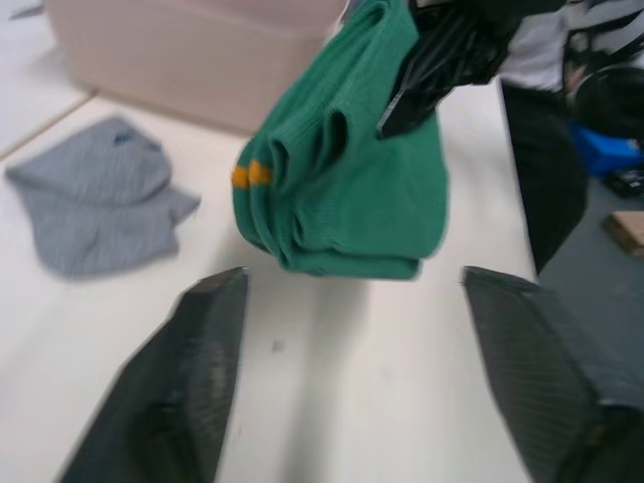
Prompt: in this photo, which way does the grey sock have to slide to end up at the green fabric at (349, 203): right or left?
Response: right

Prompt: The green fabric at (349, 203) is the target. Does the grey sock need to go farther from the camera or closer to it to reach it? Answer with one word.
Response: closer

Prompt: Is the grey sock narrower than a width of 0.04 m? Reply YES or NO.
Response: NO

